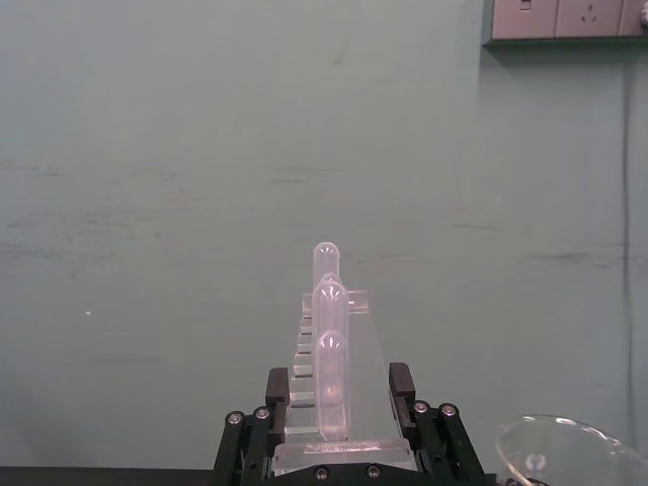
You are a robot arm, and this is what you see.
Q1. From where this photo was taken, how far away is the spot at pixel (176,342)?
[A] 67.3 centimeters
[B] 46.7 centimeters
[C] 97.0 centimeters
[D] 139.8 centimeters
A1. [A]

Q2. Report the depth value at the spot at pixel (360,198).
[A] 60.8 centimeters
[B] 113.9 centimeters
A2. [A]

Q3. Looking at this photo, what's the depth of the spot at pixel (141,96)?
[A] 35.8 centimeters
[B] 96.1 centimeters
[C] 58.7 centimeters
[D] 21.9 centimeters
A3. [C]

